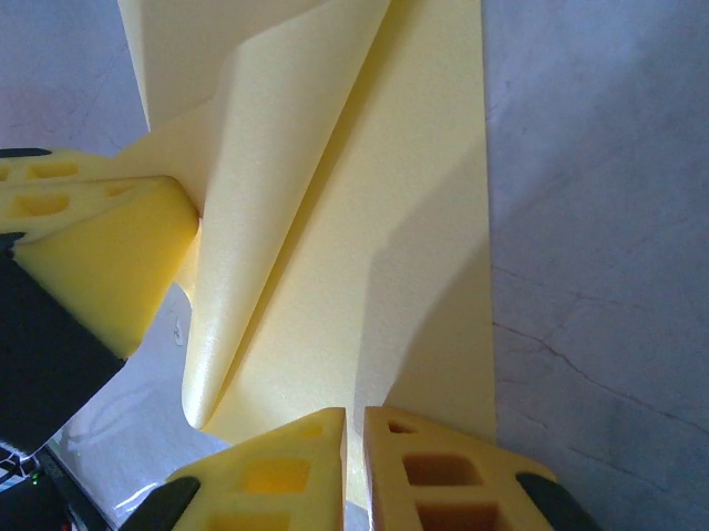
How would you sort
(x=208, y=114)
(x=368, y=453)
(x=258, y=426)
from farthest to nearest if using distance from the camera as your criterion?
(x=258, y=426), (x=208, y=114), (x=368, y=453)

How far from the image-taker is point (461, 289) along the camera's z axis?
70mm

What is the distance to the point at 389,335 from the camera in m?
0.08

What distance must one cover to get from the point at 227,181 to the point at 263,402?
0.06 metres

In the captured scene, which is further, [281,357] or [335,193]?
[281,357]

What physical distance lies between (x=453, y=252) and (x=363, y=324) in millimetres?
26

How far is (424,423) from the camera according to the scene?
81mm

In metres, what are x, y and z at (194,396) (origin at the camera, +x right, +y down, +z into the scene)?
(-0.048, 0.040, 0.134)

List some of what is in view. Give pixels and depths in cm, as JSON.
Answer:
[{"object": "sheet", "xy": [377, 221], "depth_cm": 7.8}]

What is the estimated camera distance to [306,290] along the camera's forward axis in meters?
0.10

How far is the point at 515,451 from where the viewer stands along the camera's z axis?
0.07 m

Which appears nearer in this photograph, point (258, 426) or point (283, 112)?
point (283, 112)

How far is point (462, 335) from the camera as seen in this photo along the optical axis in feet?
0.24

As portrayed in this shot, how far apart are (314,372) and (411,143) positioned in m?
0.06

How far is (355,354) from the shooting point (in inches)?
3.55

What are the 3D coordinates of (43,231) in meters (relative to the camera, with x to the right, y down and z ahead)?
(-0.054, -0.006, 0.077)

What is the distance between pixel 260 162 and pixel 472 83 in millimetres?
44

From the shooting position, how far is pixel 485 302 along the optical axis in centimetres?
6.8
